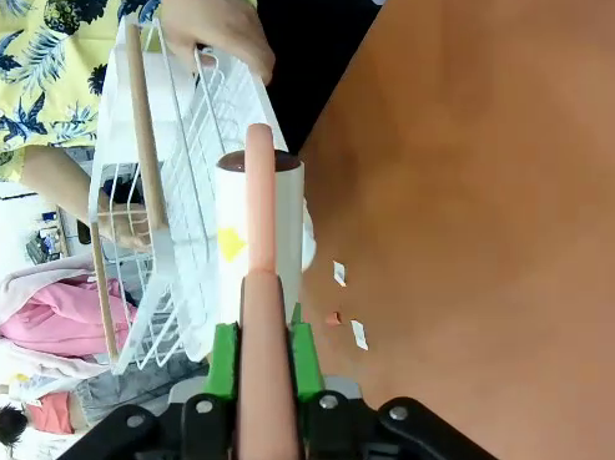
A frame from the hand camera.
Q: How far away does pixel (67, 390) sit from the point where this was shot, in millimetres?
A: 2273 millimetres
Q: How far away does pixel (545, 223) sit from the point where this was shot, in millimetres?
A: 346 millimetres
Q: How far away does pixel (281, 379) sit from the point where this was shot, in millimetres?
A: 121 millimetres
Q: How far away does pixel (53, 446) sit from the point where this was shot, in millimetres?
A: 2244 millimetres
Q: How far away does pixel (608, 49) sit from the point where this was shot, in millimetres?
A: 266 millimetres
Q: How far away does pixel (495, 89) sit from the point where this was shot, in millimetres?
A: 362 millimetres
